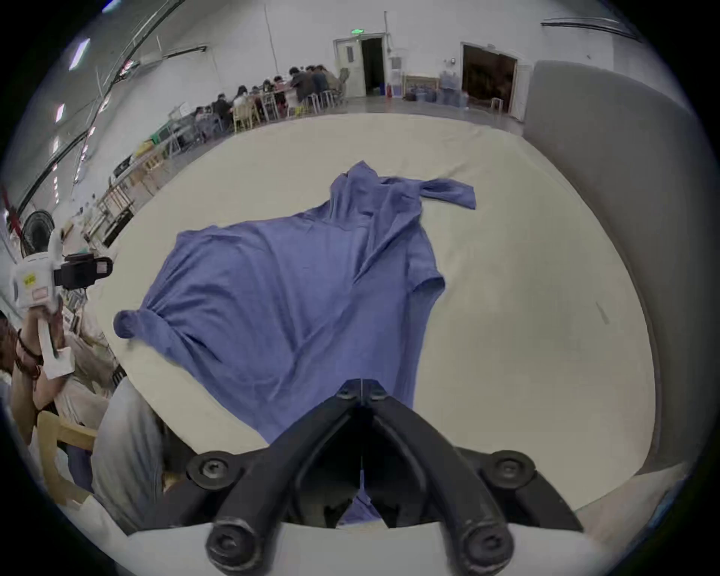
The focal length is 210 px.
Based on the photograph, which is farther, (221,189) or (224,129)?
(224,129)

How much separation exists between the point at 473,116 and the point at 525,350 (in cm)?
535.5

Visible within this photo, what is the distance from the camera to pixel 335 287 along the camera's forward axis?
275mm

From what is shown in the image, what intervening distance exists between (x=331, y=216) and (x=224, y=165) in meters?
0.761

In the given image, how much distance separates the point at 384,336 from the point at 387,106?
529.0 cm

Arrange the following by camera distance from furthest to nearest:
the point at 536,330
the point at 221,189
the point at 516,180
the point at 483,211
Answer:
the point at 221,189, the point at 516,180, the point at 483,211, the point at 536,330

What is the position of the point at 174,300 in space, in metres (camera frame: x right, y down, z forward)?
(-0.323, 0.022, 0.279)

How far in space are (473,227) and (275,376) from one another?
0.383 metres

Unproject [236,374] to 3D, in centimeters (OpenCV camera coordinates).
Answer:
(-15.4, 10.7, 22.3)

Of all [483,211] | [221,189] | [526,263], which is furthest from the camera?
[221,189]

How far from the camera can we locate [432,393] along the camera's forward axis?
0.663 ft

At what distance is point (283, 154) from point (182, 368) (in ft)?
2.341

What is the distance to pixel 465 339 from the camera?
0.757 feet

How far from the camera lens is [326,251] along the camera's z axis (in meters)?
0.308

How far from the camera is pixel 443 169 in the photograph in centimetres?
46.5

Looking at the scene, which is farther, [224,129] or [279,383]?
[224,129]

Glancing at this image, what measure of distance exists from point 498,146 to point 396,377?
0.907m

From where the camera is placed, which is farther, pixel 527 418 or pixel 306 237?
pixel 306 237

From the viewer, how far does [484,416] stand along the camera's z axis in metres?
0.178

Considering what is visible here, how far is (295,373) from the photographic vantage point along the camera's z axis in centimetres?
22.2

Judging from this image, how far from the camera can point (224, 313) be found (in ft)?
0.872

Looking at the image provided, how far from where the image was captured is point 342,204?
361 mm

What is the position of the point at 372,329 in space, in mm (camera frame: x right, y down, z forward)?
(15, 47, 239)
